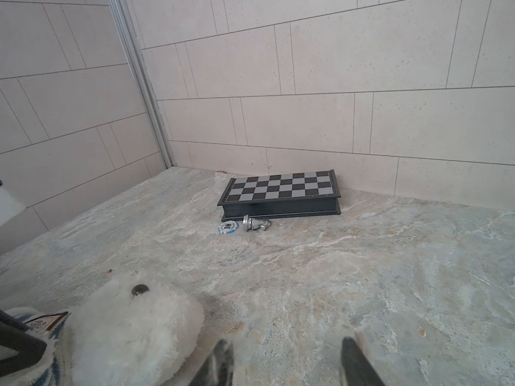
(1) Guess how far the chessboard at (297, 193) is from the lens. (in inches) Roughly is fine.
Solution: The chessboard at (297, 193) is at a depth of 21 in.
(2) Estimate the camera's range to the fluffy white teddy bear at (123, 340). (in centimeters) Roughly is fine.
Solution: Measured from the camera, the fluffy white teddy bear at (123, 340) is 25 cm away.
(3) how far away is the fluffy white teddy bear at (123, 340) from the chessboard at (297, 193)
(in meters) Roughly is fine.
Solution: The distance from the chessboard at (297, 193) to the fluffy white teddy bear at (123, 340) is 0.36 m.
